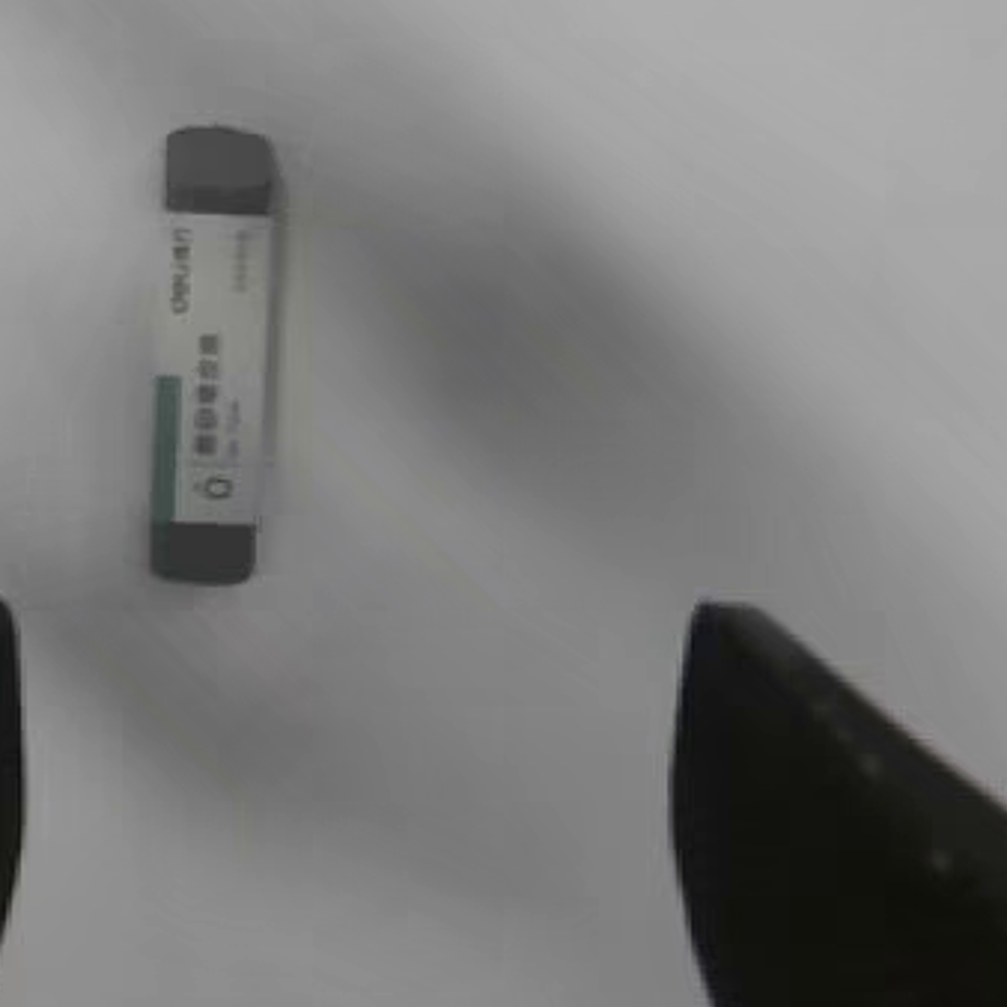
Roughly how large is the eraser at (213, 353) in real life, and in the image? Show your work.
True size ≈ 6.5 cm
Endpoints: (203, 583), (223, 130)
Apparent size = √((223 − 203)² + (583 − 130)²) = 453 px
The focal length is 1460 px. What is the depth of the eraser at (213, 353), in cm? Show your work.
Depth = focal length × true size ÷ apparent size = 1460 × 6.5 ÷ 453 = 20.9 cm
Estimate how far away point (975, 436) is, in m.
0.23
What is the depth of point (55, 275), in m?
0.21
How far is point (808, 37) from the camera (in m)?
0.22
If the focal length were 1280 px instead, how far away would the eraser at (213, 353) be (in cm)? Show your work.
Depth = focal length × true size ÷ apparent size = 1280 × 6.5 ÷ 453 = 18.4 cm
